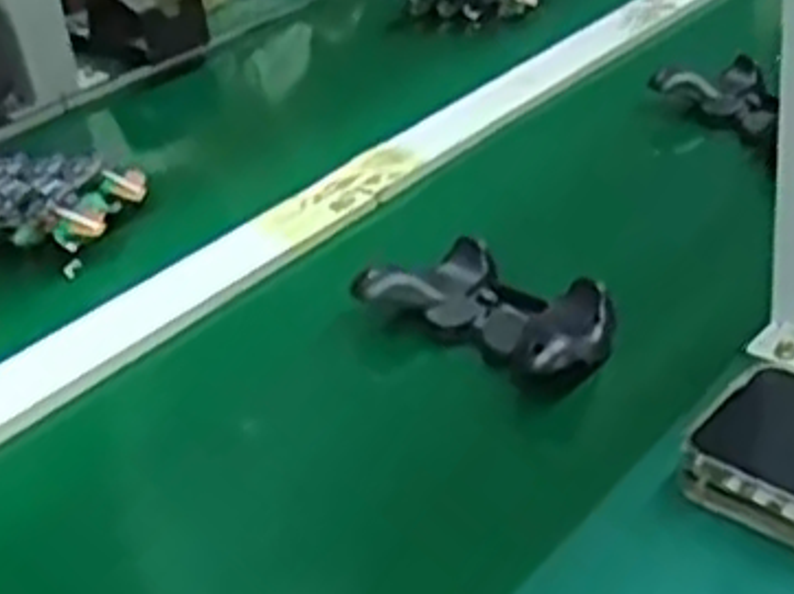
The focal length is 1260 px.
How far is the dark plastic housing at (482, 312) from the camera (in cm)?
71.0
